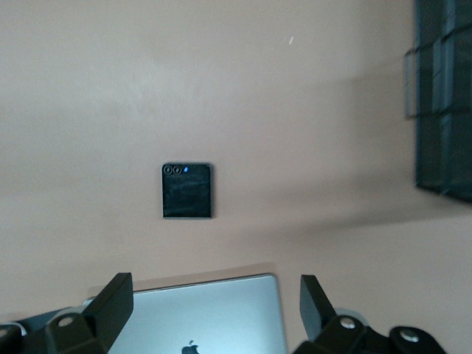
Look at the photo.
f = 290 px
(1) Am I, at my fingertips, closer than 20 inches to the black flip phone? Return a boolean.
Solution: True
